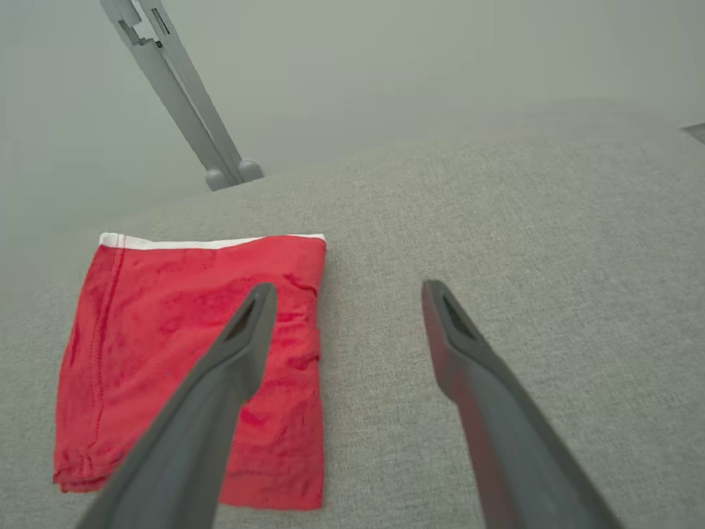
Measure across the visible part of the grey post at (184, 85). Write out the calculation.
True size ≈ 7.8 cm
Edge pixels: (160, 101), (199, 77)
Apparent size = √((199 - 160)² + (101 - 77)²) = 46 px
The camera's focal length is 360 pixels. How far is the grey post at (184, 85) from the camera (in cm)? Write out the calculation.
Depth = focal length · true size / apparent size = 360 · 7.8 / 46 = 61.0 cm
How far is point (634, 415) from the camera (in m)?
0.176
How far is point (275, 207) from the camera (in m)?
0.354
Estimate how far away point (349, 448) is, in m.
0.197
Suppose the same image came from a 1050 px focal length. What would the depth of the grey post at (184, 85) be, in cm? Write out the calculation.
Depth = focal length · true size / apparent size = 1050 · 7.8 / 46 = 178.0 cm
